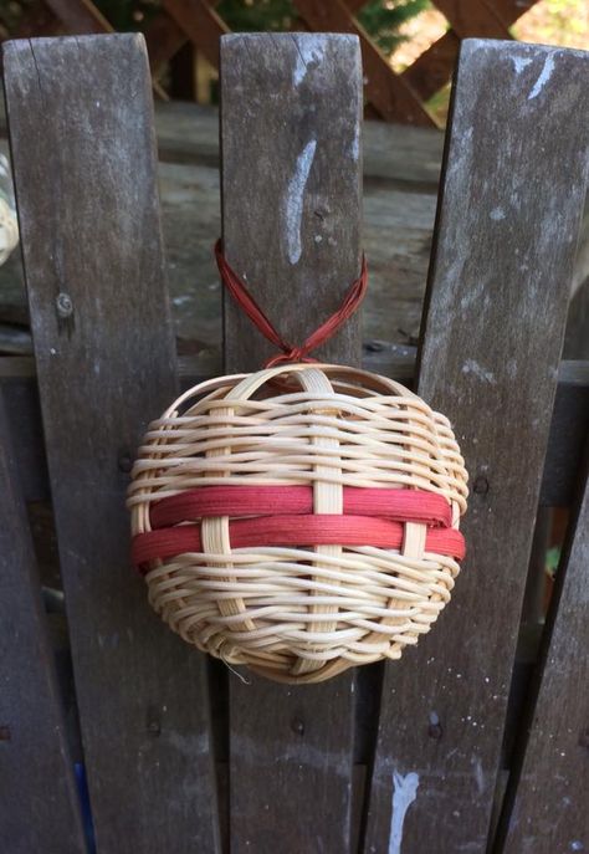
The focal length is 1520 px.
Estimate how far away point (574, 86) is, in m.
0.671
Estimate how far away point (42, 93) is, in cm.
67.2
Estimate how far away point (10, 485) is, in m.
0.752
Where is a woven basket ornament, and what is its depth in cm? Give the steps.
Location: (300, 518)
Endpoints: (132, 515), (456, 518)
Apparent size = sqrt((456 - 132)^2 + (518 - 515)^2) = 324 px
Physical size ≈ 12.5 cm
Distance = focal length * physical size / apparent size = 1520 * 12.5 / 324 = 58.6 cm
